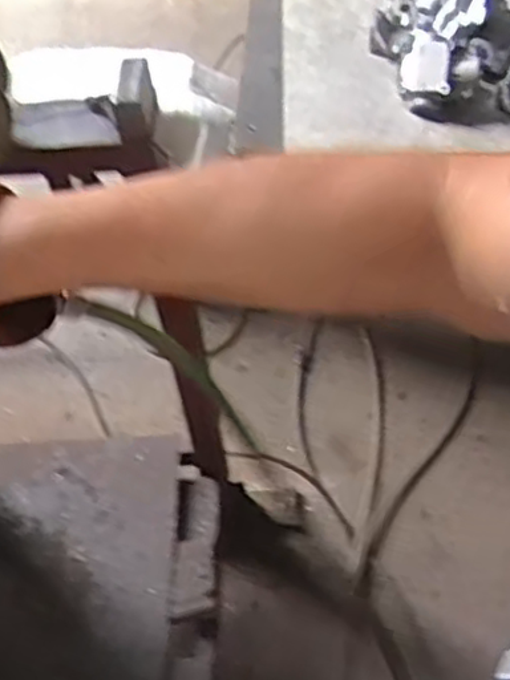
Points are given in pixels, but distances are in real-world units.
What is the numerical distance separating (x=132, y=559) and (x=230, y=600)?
22.7 cm

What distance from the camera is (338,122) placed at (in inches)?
61.24

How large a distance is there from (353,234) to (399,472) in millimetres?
1222

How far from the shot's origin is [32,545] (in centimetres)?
126.7

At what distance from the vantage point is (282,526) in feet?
5.028

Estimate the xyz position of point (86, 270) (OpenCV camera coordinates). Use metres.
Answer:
(-0.069, -0.029, 0.350)

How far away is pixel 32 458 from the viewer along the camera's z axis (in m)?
1.346

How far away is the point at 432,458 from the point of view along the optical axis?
1.497 m

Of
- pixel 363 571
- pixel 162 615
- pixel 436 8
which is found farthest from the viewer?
pixel 436 8

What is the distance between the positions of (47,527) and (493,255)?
109.7 centimetres

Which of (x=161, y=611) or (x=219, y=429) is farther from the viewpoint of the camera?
(x=219, y=429)

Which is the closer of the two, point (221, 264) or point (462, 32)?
point (221, 264)

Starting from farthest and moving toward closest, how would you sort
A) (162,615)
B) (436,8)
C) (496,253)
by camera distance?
(436,8), (162,615), (496,253)

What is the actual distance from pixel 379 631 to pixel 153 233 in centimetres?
116.1

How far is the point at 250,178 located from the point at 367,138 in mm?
1248

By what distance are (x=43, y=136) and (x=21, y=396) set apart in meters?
0.934

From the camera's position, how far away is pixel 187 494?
130.2 centimetres

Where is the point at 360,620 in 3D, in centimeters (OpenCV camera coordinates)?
(18.0, 48.0, 136.2)

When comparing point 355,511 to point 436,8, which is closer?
point 355,511

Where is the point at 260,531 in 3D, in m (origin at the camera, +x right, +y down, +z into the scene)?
(0.013, 0.363, 1.529)

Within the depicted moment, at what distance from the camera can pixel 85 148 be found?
83.1cm

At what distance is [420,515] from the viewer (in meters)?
1.508

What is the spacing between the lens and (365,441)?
1.494 metres
